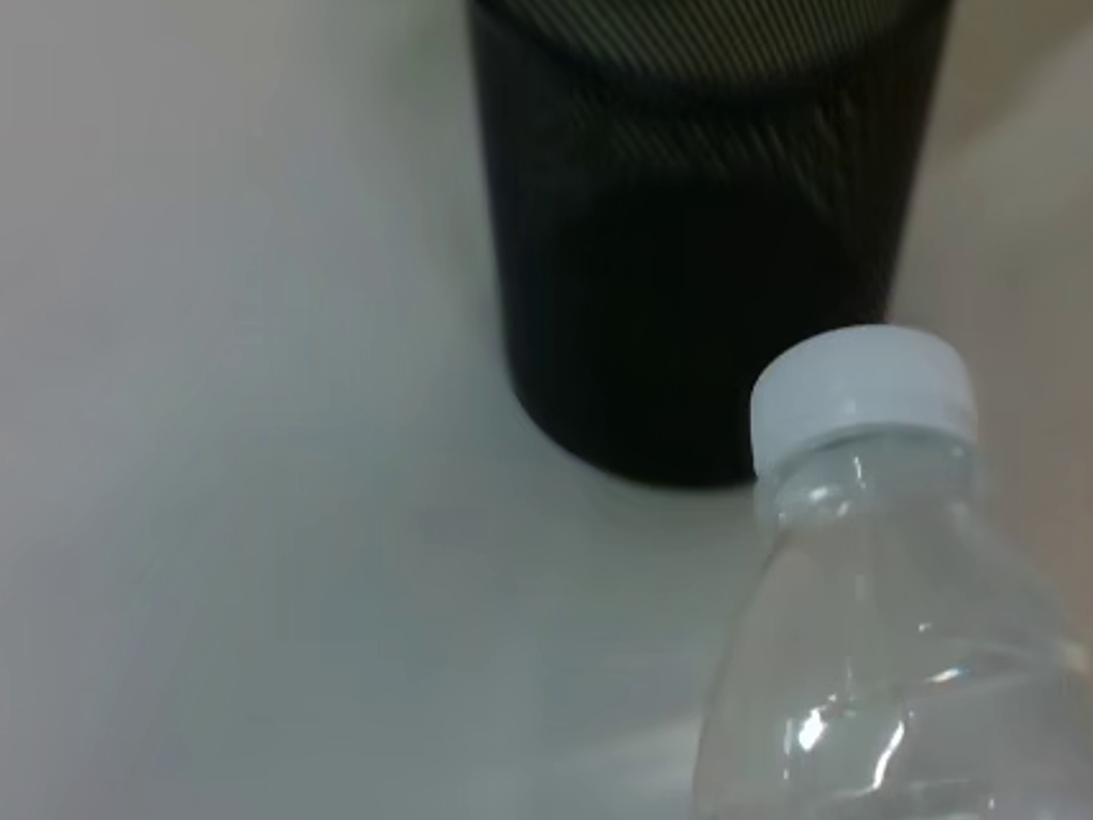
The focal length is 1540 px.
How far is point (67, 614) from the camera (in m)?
0.297
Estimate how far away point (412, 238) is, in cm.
34.5
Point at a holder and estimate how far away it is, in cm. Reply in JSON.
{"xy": [698, 192], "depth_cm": 24.1}
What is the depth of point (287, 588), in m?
0.299
